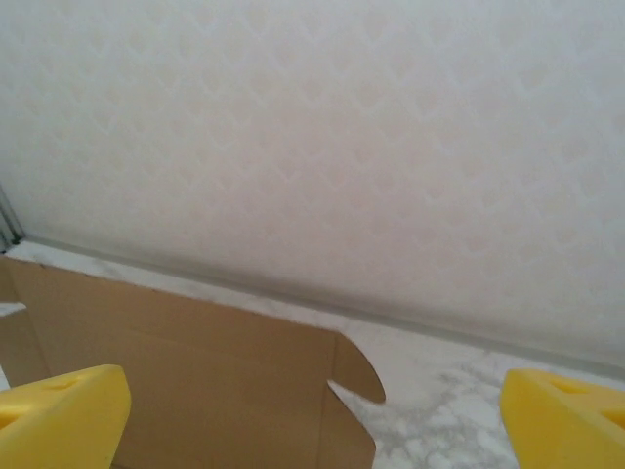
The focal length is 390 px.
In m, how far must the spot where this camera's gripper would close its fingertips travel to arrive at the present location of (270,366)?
0.20

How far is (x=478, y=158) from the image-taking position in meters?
0.44

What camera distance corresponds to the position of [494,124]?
0.41 meters

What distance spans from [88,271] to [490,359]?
26.56 inches

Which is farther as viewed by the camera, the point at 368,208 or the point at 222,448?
the point at 368,208

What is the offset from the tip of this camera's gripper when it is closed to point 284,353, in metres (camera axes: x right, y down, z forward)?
(-0.020, 0.046, 0.179)

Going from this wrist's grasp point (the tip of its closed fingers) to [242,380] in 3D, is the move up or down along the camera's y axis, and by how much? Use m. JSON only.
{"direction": "down", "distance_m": 0.075}

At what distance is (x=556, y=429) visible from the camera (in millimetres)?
74

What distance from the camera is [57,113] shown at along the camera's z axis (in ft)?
1.88

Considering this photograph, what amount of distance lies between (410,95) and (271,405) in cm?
33.8

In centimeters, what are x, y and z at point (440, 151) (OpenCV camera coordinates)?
(14.8, -9.9, 44.3)

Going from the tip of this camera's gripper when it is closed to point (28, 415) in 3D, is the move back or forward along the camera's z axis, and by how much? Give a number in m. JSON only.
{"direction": "back", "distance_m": 0.026}

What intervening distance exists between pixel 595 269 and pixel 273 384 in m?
0.43

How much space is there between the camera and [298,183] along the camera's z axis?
1.710 feet

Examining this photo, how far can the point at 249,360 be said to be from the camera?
0.28 m

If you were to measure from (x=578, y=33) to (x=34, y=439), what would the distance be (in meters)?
0.46

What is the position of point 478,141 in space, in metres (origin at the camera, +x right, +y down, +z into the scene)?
(0.184, -0.107, 0.424)

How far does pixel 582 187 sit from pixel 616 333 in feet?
0.80

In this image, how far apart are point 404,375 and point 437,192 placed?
248 mm

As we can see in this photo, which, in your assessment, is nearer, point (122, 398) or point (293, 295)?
point (122, 398)

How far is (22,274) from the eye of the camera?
1.006 ft

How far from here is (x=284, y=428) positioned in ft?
1.02

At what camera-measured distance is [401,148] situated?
0.45 meters

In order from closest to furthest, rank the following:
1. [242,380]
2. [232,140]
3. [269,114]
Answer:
1. [242,380]
2. [269,114]
3. [232,140]

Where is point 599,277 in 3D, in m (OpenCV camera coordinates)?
(0.363, 0.051, 0.482)

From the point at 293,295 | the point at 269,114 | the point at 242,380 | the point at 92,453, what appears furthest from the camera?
the point at 293,295

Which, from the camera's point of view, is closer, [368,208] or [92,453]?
[92,453]
